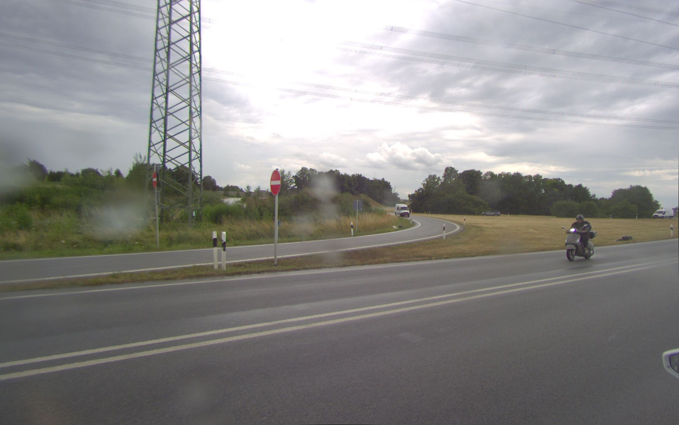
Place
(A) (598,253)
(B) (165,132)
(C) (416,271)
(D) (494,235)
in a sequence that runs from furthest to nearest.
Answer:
(D) (494,235), (B) (165,132), (A) (598,253), (C) (416,271)

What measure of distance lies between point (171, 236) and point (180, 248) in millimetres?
5109

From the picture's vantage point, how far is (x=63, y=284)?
711cm

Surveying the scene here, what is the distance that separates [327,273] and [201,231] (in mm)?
14190

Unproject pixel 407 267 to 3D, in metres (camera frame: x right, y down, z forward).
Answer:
(1.90, 1.47, 10.20)

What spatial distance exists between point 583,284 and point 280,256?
28.7ft

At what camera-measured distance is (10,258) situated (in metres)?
10.9

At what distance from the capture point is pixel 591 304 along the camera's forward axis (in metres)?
6.18

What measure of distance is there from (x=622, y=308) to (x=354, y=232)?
2178 centimetres

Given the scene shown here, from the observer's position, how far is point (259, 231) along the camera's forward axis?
78.5 feet

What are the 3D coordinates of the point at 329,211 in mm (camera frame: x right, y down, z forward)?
(-1371, -302, 36646)

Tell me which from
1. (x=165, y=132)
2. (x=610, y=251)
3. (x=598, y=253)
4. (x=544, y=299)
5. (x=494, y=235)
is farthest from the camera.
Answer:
(x=494, y=235)

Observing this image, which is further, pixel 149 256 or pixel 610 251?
pixel 610 251

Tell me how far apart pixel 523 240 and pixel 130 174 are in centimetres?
5876

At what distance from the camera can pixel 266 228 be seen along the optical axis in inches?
965

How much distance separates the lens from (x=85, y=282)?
7372 millimetres

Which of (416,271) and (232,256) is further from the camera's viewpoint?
(232,256)

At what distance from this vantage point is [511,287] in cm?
750

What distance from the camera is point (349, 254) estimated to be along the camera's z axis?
1356cm

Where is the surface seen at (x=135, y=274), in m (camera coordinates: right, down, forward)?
(-4.78, 1.31, 8.04)

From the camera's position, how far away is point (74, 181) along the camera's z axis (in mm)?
46356

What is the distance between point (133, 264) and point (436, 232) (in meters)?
21.7

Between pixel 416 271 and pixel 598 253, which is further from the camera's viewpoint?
pixel 598 253
